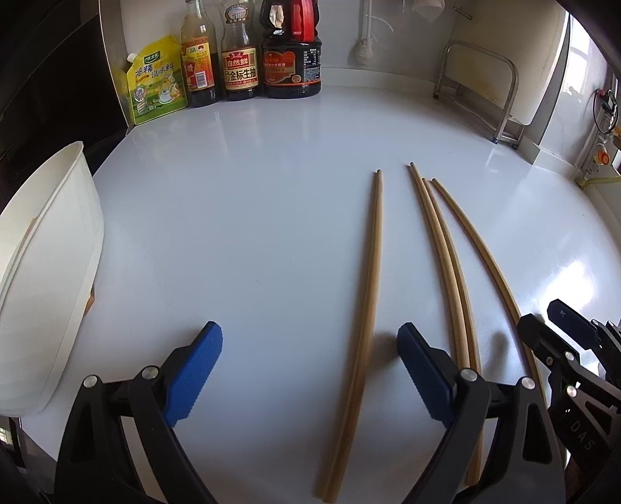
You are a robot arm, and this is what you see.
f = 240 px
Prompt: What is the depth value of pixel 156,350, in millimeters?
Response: 109 mm

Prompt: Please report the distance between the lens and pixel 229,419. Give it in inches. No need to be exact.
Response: 4 in

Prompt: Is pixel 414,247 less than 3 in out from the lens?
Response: nope

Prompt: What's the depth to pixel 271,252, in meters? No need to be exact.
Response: 0.15 m

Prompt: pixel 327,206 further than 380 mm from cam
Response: nope

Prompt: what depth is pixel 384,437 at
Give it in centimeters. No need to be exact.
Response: 9 cm

